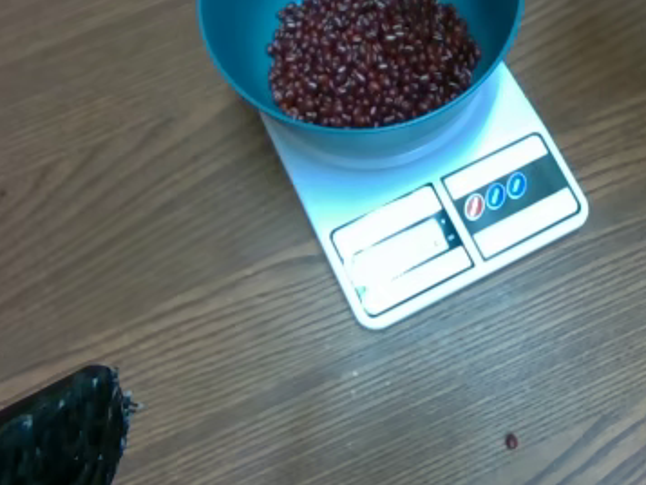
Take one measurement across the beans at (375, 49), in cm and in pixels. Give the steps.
Actual span: about 12.6 cm
Edge pixels: (268, 49), (478, 49)
Span in pixels = 478 - 268 = 210 px
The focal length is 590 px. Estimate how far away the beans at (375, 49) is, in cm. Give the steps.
Distance = focal length * actual span / span in pixels = 590 * 12.6 / 210 = 35.4 cm
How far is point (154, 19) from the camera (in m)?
0.420
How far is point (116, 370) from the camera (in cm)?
34.1
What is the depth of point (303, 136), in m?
0.305
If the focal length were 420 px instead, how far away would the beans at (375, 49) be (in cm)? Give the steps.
Distance = focal length * actual span / span in pixels = 420 * 12.6 / 210 = 25.2 cm
